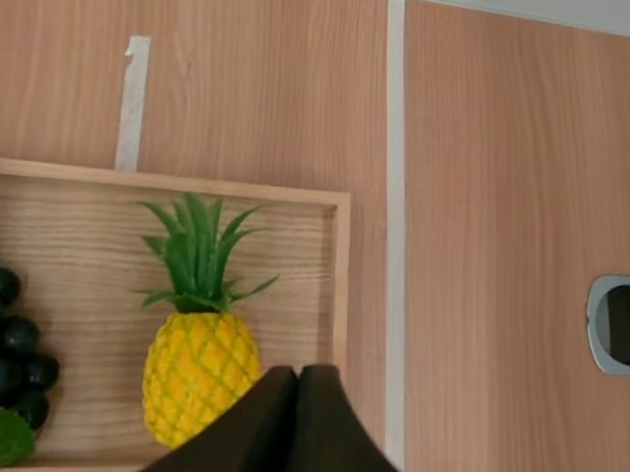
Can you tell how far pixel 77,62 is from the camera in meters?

0.357 meters

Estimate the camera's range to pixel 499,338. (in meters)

0.368 meters

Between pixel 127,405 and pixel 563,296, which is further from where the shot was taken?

pixel 563,296

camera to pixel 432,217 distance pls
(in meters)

0.375 meters

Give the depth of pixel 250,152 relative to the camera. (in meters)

0.363 meters

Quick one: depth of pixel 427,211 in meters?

0.375 meters

